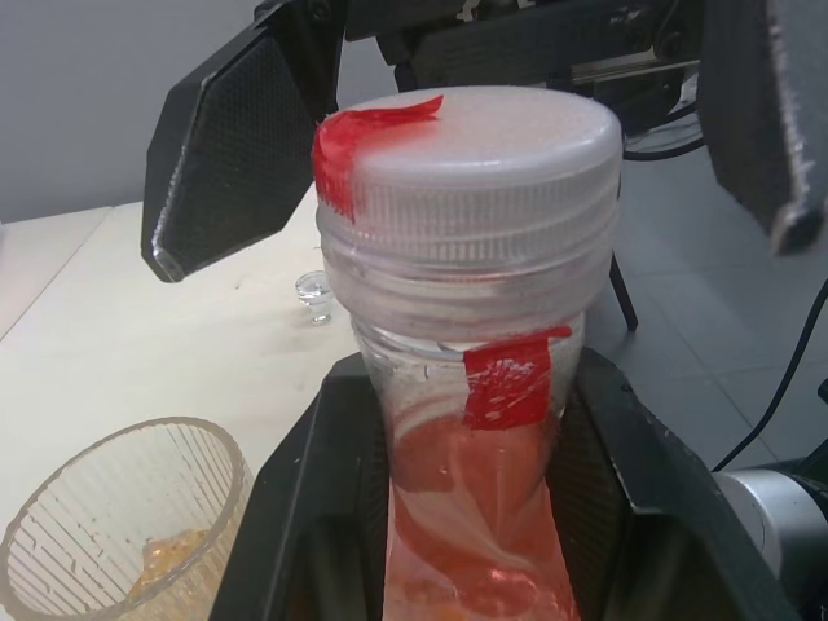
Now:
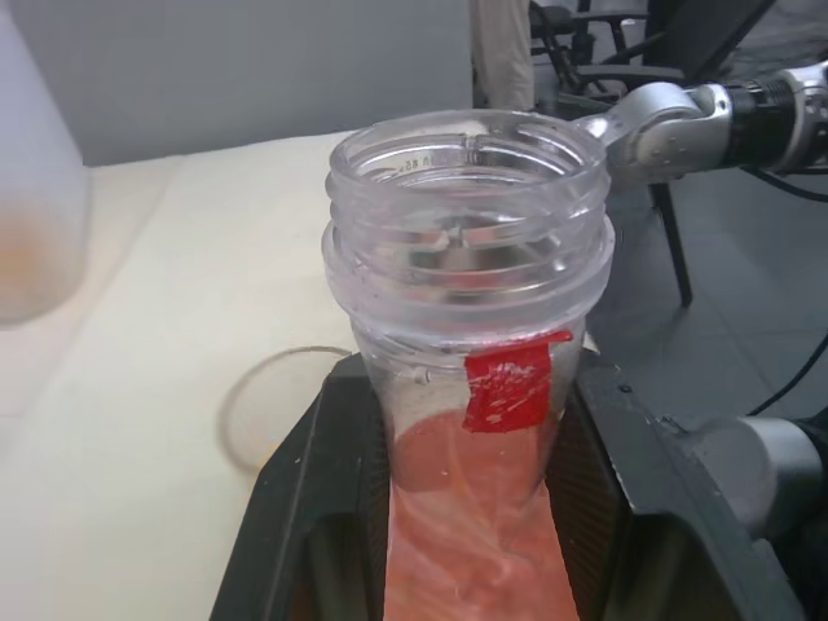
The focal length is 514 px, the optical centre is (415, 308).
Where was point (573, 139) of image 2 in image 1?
moved
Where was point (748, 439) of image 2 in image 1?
[740, 493]
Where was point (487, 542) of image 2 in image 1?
moved
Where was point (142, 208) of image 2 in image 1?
[53, 263]
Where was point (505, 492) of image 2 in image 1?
moved
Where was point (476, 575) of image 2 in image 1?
moved
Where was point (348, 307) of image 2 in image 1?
moved
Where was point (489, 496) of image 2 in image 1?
moved
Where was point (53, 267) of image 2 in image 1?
out of view
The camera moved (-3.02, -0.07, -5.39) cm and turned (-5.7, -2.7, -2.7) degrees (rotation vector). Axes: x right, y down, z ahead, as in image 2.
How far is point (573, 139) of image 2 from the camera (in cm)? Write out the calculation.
Same point in image 1: it moved, so can't triangulate
Estimated depth ≈ 7.0 cm
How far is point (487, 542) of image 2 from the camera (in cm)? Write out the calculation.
Same point in image 1: it moved, so can't triangulate
Estimated depth ≈ 8.1 cm
